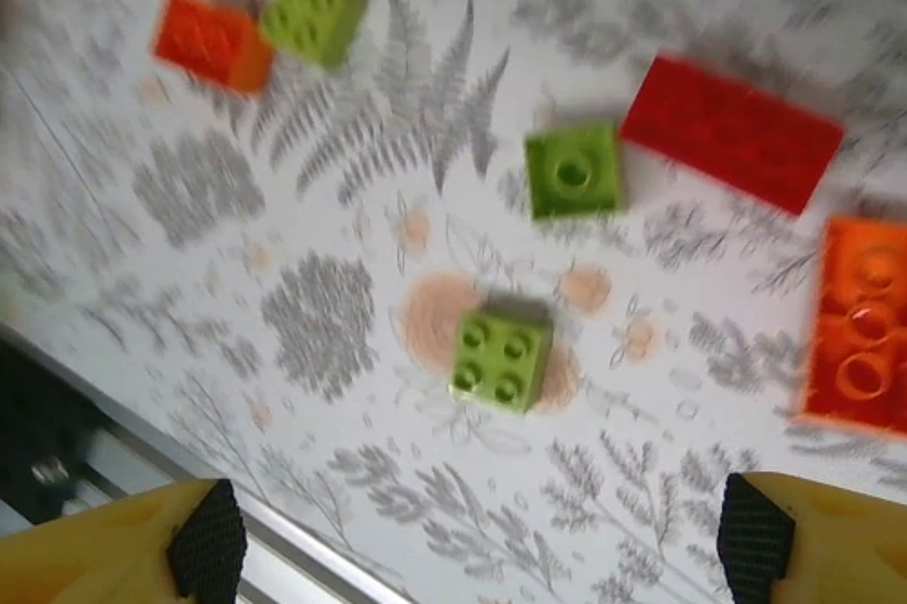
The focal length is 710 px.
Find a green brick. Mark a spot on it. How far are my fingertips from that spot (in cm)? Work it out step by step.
Where the fingertips would meet: at (482, 508), depth ~ 9.3 cm
Green brick: at (574, 162), depth ~ 24.7 cm
Forward = object depth - fingertip depth = 24.7 - 9.3 = 15.4 cm
Right of the fingertips ~ 3.4 cm
Down from the fingertips ~ -6.2 cm
Straight-line distance = sqrt(forward**2 + right**2 + down**2) = sqrt(15.4**2 + 3.4**2 + (-6.2)**2) = 16.9 cm
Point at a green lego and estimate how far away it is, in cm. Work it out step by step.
Position in the image: (501, 352)
Edge pixels: (456, 354), (542, 369)
Apparent span = sqrt((542 - 456)**2 + (369 - 354)**2) = 87 px
Actual span ~ 3.2 cm
Depth = focal length * actual span / apparent span = 710 * 3.2 / 87 = 26.1 cm
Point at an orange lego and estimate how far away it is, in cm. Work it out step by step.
Position in the image: (877, 285)
Edge pixels: (860, 426), (887, 223)
Apparent span = sqrt((887 - 860)**2 + (426 - 223)**2) = 205 px
Actual span ~ 6.3 cm
Depth = focal length * actual span / apparent span = 710 * 6.3 / 205 = 21.8 cm
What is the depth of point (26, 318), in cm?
37.1
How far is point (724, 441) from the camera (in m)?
0.251
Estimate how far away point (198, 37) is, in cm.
30.0
